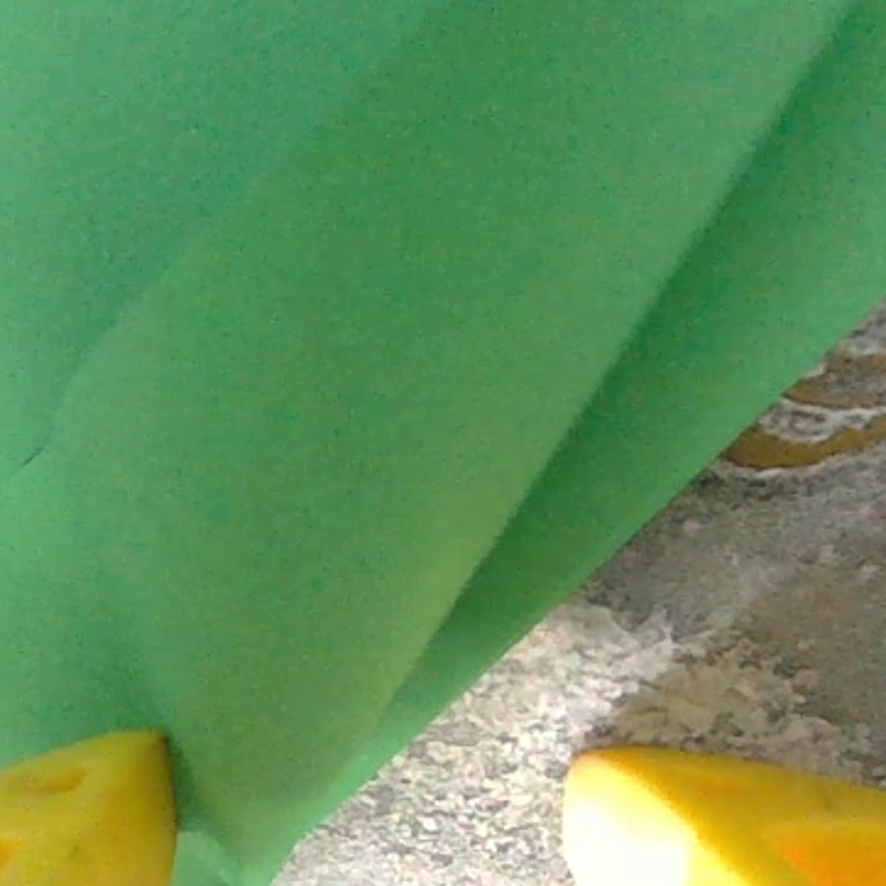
Q1. What two moves in the plane normal to the approach direction would put the TCP in line with the green sheet at pixel (373, 194)?
A1. left by 2 mm / up by 56 mm

